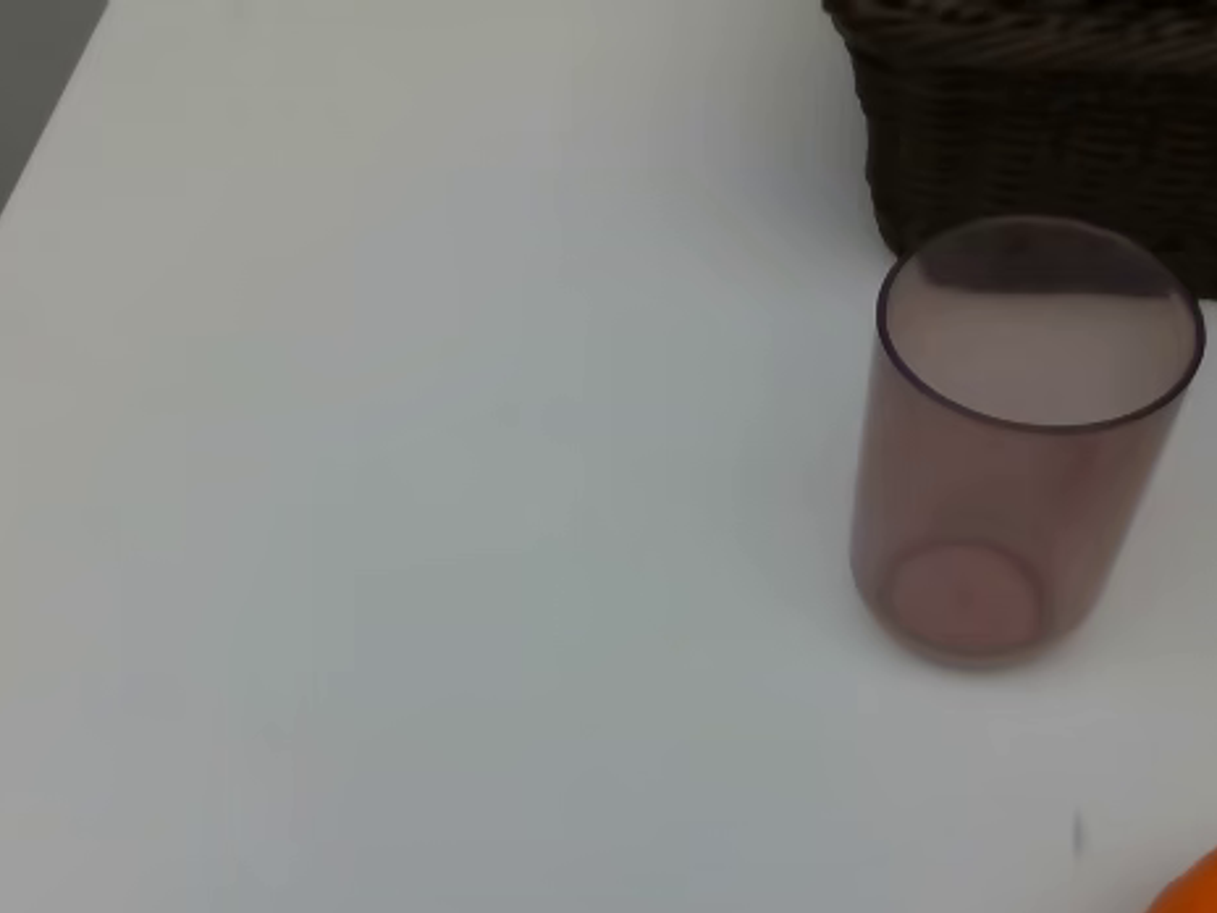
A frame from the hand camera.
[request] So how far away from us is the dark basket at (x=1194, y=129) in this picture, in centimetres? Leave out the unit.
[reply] 38.6
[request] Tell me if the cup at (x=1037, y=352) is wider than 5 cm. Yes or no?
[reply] yes
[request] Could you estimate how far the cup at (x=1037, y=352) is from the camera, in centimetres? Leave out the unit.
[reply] 36.6
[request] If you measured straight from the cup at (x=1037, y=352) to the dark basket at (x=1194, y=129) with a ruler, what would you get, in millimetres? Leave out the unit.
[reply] 74
